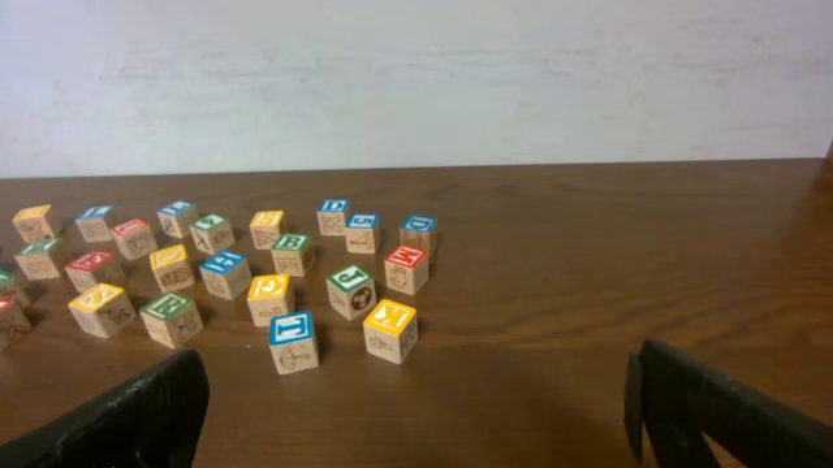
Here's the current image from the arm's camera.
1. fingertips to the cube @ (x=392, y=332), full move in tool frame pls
left: 0.015 meters, then down: 0.115 meters, then forward: 0.168 meters
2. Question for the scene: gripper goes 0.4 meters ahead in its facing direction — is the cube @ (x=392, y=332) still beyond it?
no
